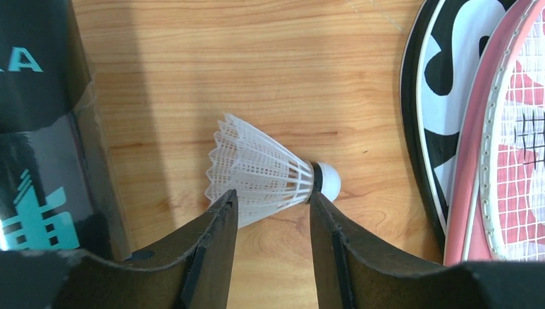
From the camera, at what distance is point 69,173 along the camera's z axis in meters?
0.110

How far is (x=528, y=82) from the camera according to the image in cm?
18.0

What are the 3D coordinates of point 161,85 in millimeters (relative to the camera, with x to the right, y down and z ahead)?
(-68, -42, 187)

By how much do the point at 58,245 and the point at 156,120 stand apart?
9.8 centimetres

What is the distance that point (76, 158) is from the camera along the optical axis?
114mm

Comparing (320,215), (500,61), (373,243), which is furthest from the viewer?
(500,61)

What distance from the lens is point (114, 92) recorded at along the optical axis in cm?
18.3

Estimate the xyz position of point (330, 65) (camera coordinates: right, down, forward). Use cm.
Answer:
(3.9, -6.0, 20.4)

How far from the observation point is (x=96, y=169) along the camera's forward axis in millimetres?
122

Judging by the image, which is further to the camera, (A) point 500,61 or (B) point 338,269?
(A) point 500,61

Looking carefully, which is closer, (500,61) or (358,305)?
(358,305)

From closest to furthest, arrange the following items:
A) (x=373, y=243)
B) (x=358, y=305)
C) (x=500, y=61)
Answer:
(x=358, y=305) → (x=373, y=243) → (x=500, y=61)

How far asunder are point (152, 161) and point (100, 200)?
0.066 meters

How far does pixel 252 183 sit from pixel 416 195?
0.387 feet

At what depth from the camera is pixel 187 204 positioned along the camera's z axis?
188mm

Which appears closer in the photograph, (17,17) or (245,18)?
(17,17)

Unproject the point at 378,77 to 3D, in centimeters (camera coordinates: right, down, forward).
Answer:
(7.3, -5.3, 21.0)

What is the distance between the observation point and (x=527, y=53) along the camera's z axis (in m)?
0.180

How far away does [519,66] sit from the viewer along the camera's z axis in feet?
0.587

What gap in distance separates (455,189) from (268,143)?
12.4 cm

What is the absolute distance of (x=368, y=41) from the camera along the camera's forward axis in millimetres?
209

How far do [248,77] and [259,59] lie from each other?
0.54 inches

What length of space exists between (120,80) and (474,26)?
0.230 meters
